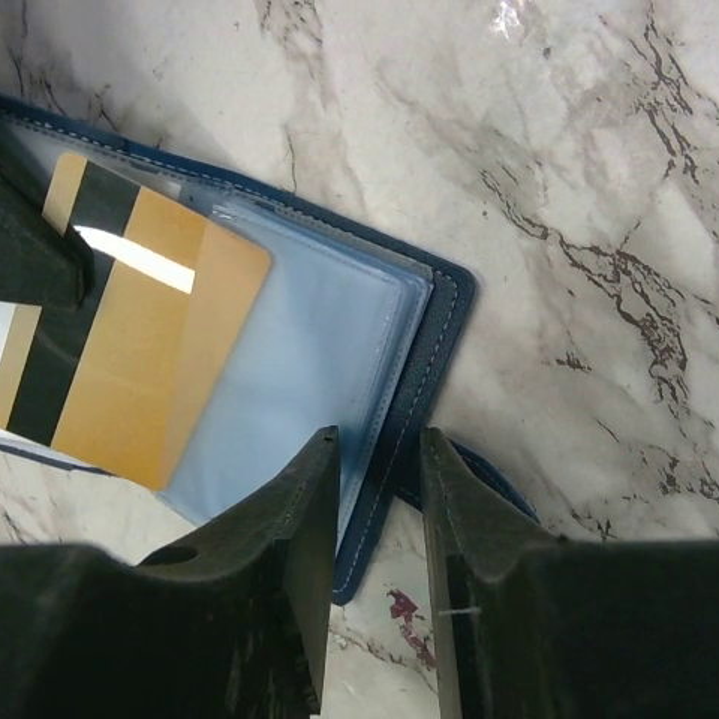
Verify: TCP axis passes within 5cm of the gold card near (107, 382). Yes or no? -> no
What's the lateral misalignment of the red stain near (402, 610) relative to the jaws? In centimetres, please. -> Roughly 0.4cm right for the red stain near (402, 610).
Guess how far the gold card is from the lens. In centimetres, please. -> Depth: 15.8cm.
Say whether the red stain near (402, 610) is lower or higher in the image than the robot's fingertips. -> In the image, the red stain near (402, 610) appears lower than the robot's fingertips.
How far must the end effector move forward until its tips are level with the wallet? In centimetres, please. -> 1.7cm in the pointing direction.
